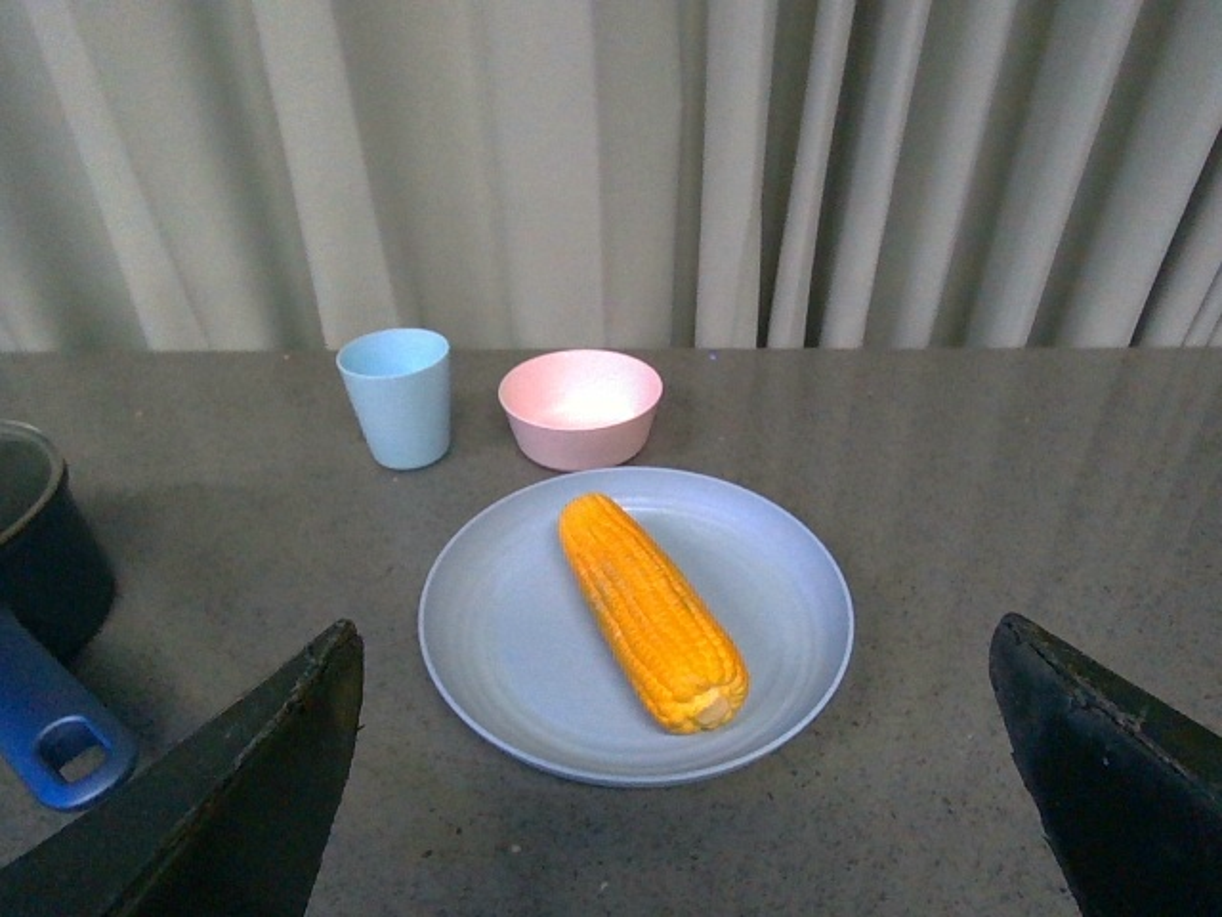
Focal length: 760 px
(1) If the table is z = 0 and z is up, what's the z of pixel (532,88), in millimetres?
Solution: Its height is 232 mm.
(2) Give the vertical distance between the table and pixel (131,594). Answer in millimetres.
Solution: Its height is 0 mm.
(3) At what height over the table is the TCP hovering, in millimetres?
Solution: I'd estimate 235 mm.
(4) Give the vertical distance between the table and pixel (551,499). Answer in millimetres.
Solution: Its height is 27 mm.
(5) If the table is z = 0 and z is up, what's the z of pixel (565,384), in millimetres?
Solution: It's 28 mm up.
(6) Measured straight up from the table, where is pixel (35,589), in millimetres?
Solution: It's 50 mm up.
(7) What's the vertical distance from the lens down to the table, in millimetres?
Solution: The camera is at 309 mm.
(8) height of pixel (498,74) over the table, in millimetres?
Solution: Its height is 242 mm.
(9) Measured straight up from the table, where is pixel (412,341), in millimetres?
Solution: Its height is 77 mm.
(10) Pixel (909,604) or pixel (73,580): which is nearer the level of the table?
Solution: Pixel (909,604) is lower.
